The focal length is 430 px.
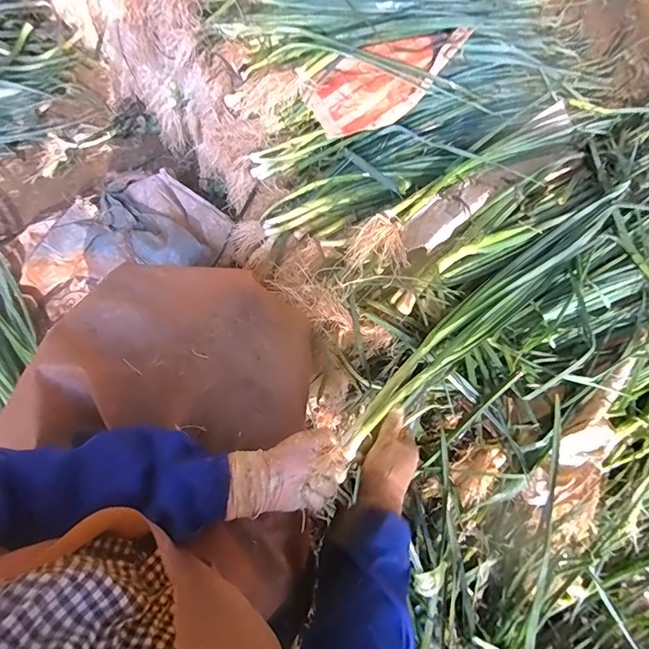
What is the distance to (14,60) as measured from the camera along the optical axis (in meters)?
1.09

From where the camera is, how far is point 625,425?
2.251ft

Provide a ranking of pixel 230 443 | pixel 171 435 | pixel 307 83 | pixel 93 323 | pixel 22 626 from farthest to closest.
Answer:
1. pixel 307 83
2. pixel 93 323
3. pixel 230 443
4. pixel 171 435
5. pixel 22 626

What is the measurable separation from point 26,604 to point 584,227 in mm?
844

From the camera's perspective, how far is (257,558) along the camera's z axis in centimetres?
44.3

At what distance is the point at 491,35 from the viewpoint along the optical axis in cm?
85.9

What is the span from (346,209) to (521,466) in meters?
0.49

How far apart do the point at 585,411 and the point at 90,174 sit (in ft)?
3.75

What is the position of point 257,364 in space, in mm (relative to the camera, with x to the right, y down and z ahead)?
(-80, 48, 517)

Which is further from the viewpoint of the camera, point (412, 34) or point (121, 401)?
point (412, 34)

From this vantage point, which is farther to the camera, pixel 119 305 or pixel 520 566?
pixel 520 566

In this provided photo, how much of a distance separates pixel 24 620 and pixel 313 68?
828 millimetres

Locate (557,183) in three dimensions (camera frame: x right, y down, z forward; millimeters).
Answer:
(429, -258, 792)

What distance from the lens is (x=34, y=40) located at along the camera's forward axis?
3.709ft

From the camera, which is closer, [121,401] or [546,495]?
[121,401]

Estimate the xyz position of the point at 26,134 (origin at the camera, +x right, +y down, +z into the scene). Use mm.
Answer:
(-736, -470, 1065)

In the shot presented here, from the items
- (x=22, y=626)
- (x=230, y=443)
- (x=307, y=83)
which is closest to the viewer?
(x=22, y=626)

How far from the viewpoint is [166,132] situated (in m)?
0.95

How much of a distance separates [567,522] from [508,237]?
1.481 ft

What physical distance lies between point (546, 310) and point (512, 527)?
35.3cm

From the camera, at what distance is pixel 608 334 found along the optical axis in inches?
27.41

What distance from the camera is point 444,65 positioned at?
2.674ft

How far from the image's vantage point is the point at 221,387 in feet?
1.65
